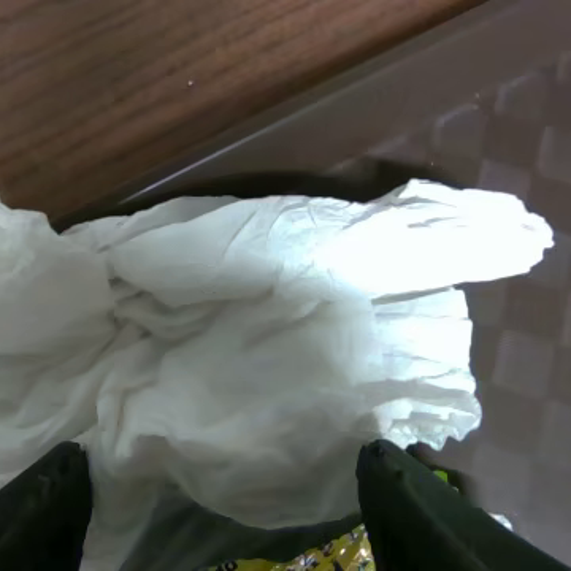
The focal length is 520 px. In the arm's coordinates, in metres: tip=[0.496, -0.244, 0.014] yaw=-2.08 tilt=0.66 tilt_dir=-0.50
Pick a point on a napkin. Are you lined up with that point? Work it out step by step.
Napkin: pixel (183, 332)
Where the gripper would land if it went straight down: (214, 468)
Gap right in the picture ≈ -0.007 m
Gap up in the picture ≈ 0.026 m
Picture right, in the arm's axes = (cos(yaw), sin(yaw)) = (cos(-2.08), sin(-2.08)) = (-0.487, -0.873)
Picture up, in the arm's axes = (-sin(yaw), cos(yaw)) = (0.873, -0.487)
Move = gap right × picture right + gap up × picture up = -0.007 × (-0.487, -0.873) + 0.026 × (0.873, -0.487) = (0.026, -0.007) m
Goal = tip + move = (0.496, -0.244) + (0.026, -0.007) = (0.522, -0.251) m
Distance to move = √(0.026² + (-0.007)²) = 0.027 m
Lined up (within 0.02 m)? 0.027 ≥ 0.02, so no
